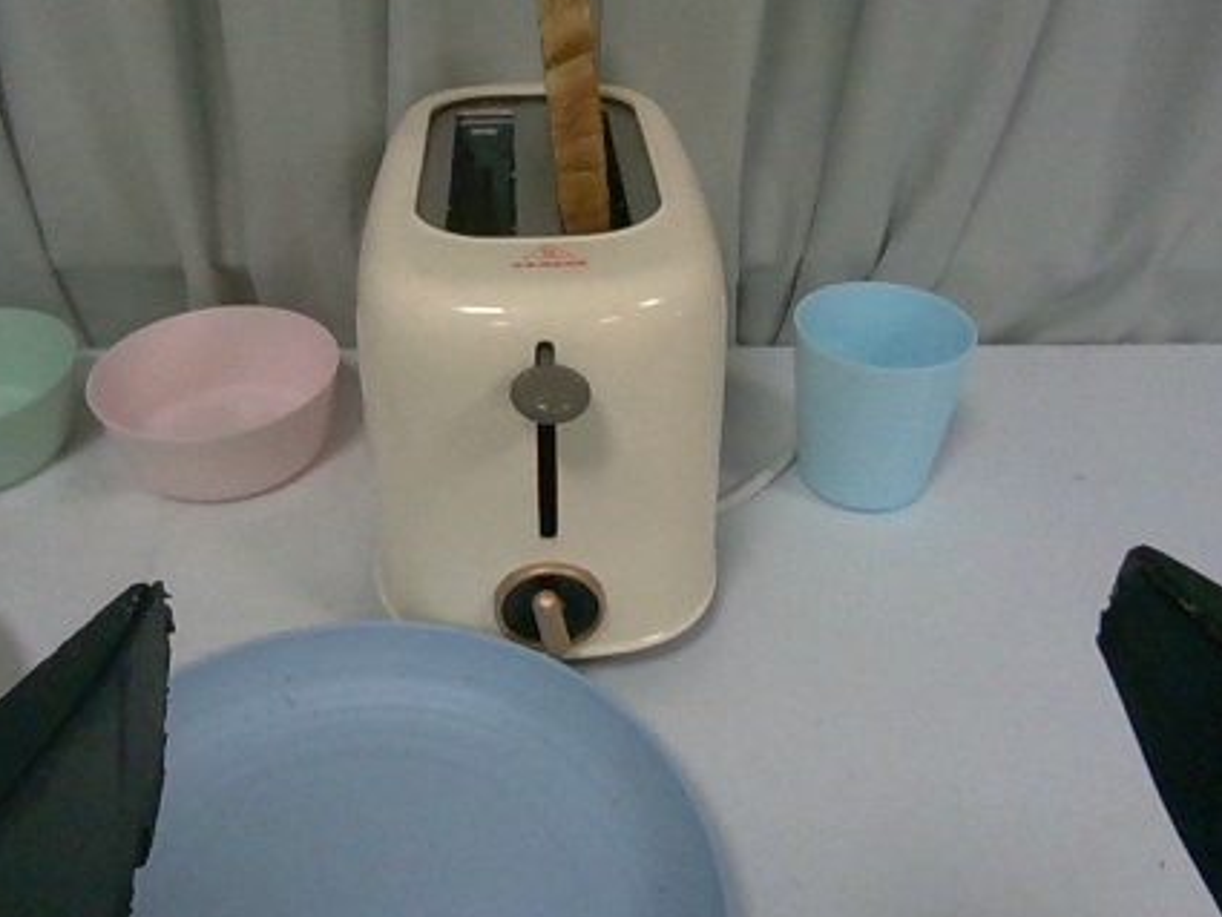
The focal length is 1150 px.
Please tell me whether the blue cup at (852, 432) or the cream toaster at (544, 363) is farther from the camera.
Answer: the blue cup
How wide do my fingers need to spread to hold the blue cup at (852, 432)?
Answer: 6.6 centimetres
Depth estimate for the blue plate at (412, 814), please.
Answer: 37.3 centimetres
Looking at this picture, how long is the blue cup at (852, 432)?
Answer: 10.3 centimetres
